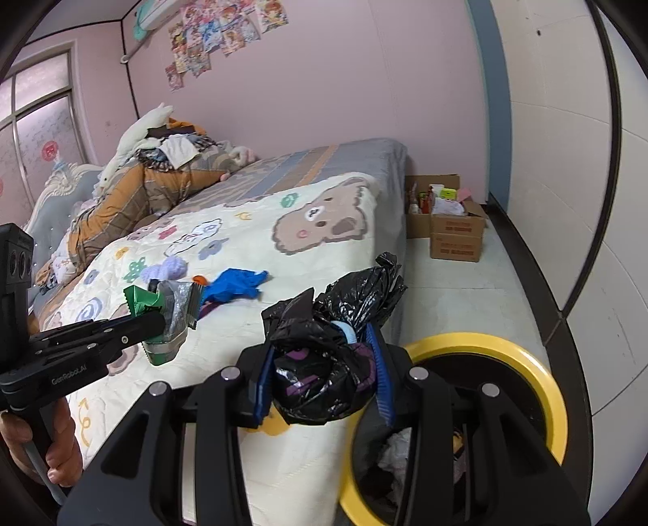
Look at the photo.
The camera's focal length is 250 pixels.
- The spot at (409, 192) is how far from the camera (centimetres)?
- Approximately 148.5 cm.
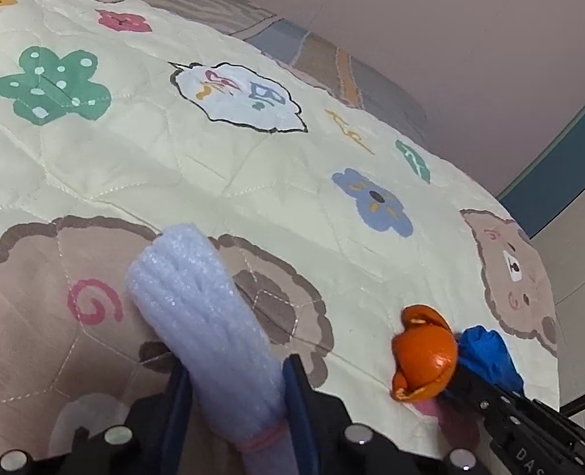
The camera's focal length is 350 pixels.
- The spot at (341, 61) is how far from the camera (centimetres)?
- Approximately 115.7 cm.
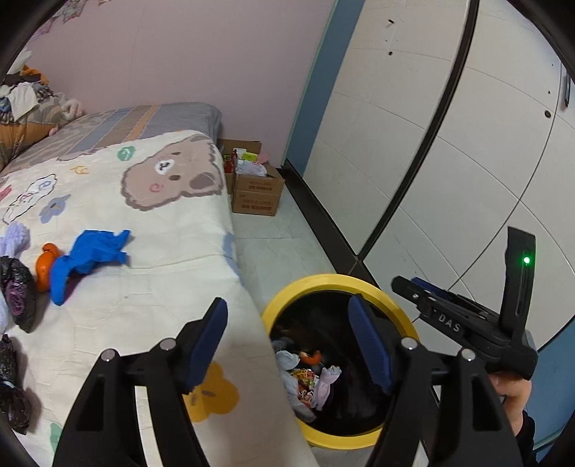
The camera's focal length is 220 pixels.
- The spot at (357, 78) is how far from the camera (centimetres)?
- Approximately 85.1 cm.
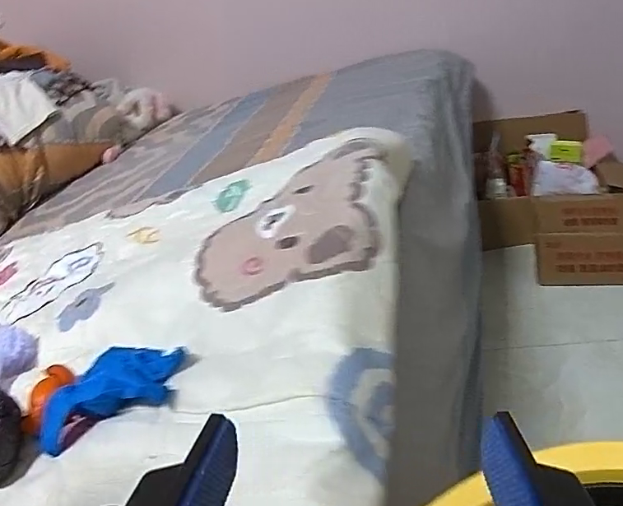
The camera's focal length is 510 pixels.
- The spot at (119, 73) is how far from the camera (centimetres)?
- Approximately 183.2 cm.
